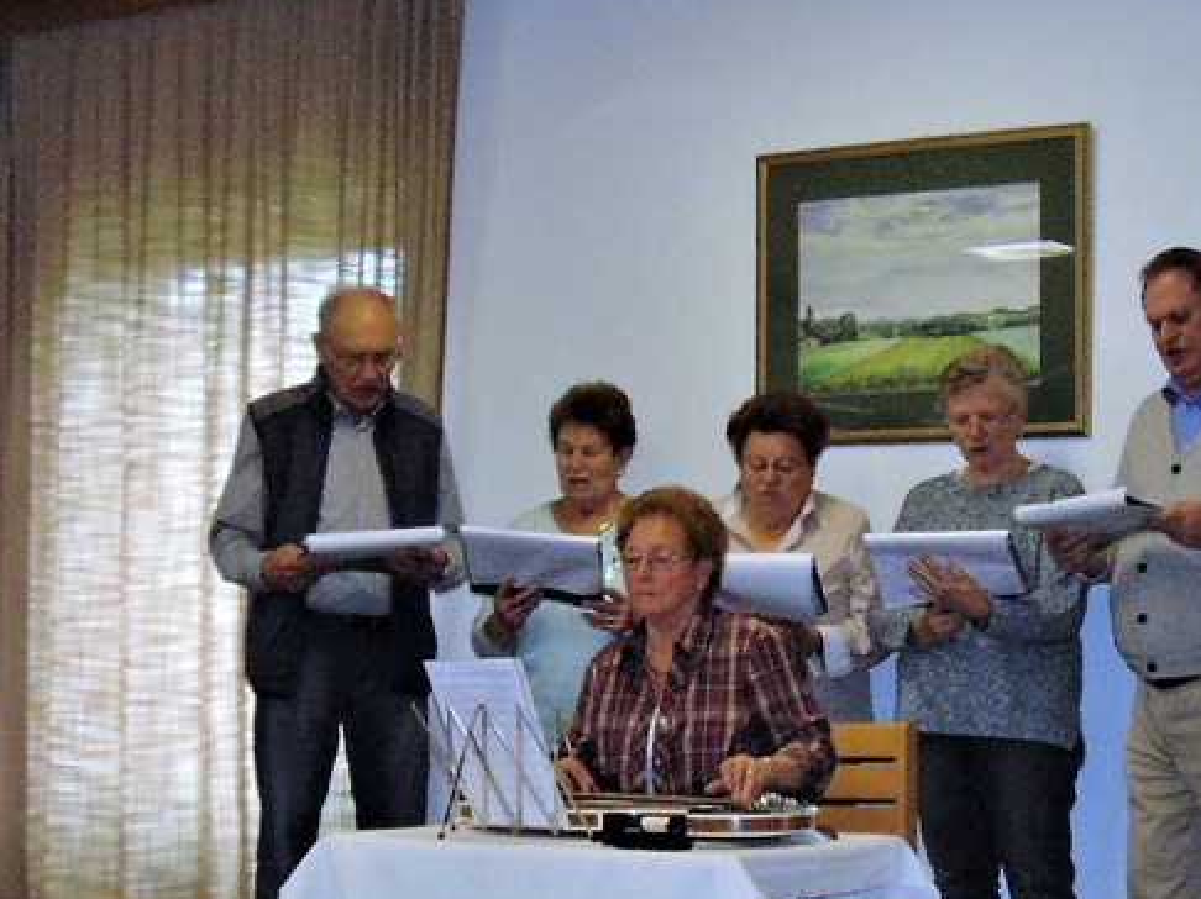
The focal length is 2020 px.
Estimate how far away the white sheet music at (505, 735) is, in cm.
297.7
